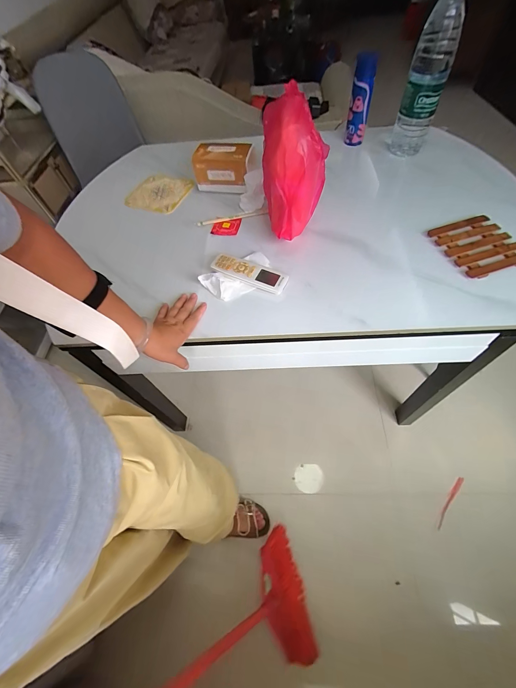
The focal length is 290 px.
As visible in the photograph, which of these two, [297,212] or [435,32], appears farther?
[435,32]

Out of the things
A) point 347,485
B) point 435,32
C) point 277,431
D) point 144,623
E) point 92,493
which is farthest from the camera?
point 277,431

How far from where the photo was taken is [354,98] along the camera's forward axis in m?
0.754

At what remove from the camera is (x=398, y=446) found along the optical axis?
115.4 cm

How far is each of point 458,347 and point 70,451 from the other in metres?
0.697

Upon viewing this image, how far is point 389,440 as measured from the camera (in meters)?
1.176

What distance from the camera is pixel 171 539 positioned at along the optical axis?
78.6 centimetres

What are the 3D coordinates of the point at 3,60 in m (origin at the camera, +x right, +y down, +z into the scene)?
(-1.073, -1.204, 1.242)

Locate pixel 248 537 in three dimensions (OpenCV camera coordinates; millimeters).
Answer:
(-31, 685, 1048)

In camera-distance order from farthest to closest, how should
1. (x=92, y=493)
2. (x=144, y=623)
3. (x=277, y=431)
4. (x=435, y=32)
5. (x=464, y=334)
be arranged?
1. (x=277, y=431)
2. (x=144, y=623)
3. (x=435, y=32)
4. (x=464, y=334)
5. (x=92, y=493)

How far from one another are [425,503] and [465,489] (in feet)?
0.480

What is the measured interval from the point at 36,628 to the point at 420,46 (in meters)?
1.198

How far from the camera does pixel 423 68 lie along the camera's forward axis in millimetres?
667

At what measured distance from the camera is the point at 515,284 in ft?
1.756

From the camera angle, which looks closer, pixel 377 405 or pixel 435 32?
pixel 435 32

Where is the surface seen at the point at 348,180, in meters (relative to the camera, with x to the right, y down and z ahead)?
(0.315, -0.562, 0.971)

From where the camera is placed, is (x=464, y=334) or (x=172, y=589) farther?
(x=172, y=589)

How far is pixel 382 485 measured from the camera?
3.676 ft

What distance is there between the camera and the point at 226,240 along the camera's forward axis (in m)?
0.705

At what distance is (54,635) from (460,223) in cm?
95.3

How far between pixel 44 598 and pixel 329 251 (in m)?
0.656

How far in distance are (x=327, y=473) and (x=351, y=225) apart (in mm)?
1010

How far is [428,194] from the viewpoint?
0.901 m
